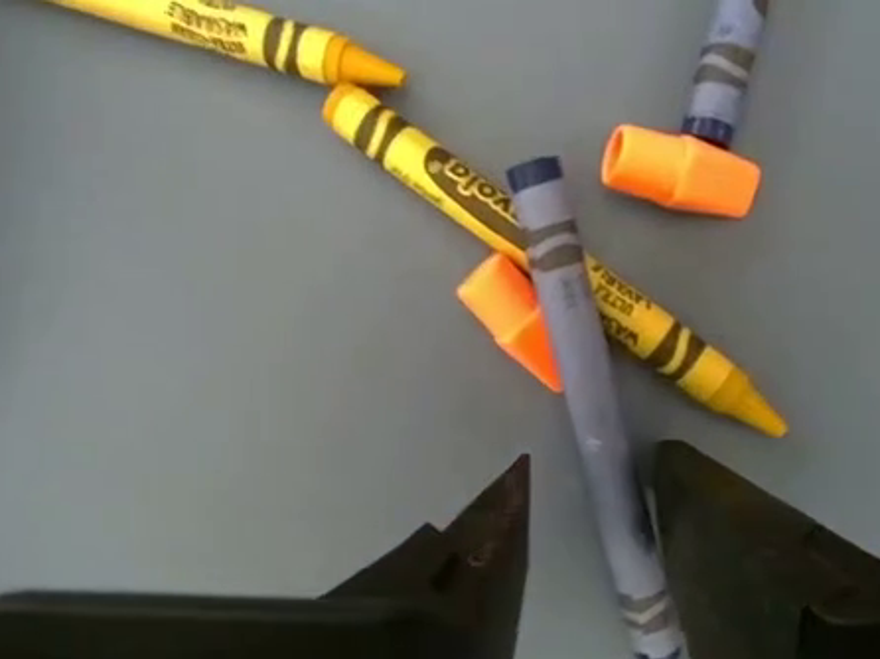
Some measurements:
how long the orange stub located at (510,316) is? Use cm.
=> 2.0
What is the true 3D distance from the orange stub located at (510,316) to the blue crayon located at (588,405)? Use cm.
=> 1.9
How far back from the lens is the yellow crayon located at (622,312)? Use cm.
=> 10.3
